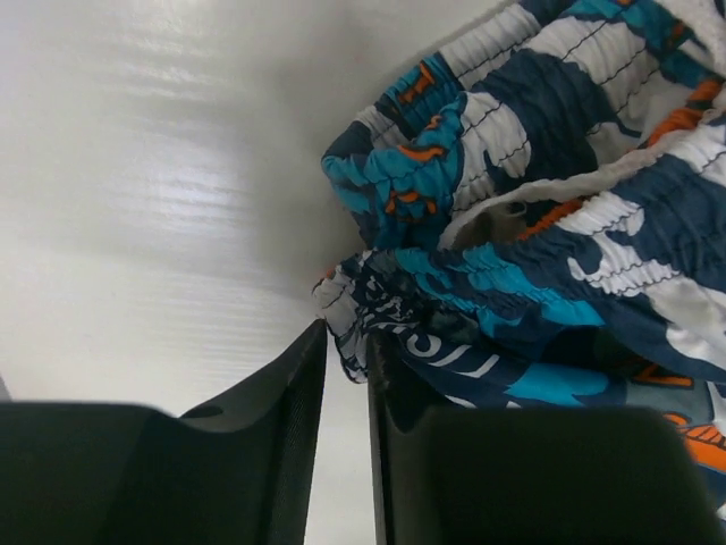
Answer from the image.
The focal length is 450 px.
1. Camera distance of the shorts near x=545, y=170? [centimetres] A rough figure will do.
11 centimetres
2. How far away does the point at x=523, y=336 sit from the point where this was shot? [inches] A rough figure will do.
5 inches
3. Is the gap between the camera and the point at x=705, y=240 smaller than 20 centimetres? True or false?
True
